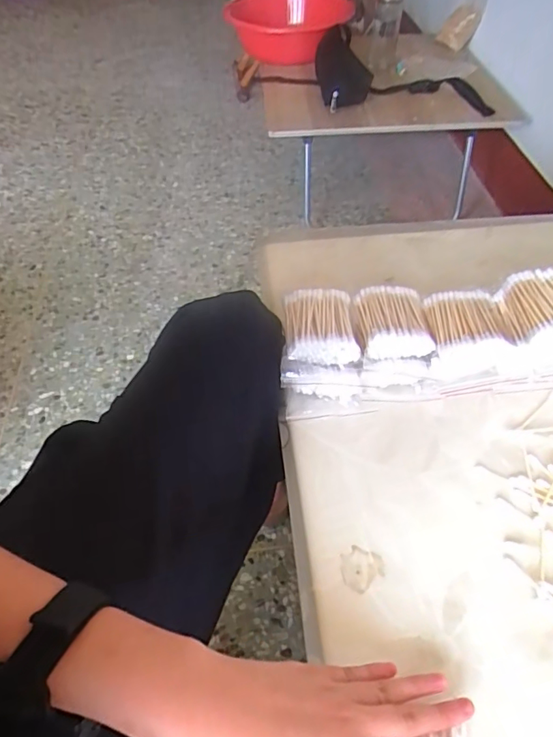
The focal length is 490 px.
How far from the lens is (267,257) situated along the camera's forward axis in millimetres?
593

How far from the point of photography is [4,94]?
2020 mm

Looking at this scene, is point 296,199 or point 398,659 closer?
point 398,659

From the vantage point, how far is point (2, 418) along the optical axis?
0.937 m

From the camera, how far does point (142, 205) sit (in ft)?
4.660

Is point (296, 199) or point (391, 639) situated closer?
point (391, 639)

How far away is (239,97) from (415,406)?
1.764 m

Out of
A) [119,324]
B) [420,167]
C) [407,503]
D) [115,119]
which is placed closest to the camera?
[407,503]

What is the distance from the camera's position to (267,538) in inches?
30.78

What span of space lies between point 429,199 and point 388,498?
1150mm

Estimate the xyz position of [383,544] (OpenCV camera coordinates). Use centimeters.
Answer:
(7.9, 13.0, 36.6)

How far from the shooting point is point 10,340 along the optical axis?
1.063m

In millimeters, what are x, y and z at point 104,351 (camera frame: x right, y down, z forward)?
(-366, -37, 1049)

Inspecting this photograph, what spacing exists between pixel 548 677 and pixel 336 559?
0.489 feet

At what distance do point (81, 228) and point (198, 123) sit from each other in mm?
701

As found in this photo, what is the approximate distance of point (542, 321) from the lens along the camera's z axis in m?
0.396

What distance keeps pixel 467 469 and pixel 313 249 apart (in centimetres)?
31.9

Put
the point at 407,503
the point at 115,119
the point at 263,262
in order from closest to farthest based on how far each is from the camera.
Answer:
the point at 407,503 → the point at 263,262 → the point at 115,119

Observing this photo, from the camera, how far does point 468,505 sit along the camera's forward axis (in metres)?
0.381

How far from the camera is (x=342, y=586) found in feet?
1.143

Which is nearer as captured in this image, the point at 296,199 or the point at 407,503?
the point at 407,503

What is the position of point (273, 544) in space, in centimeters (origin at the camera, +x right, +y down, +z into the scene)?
(-0.5, 27.6, 77.6)

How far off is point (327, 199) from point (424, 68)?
42.1 cm
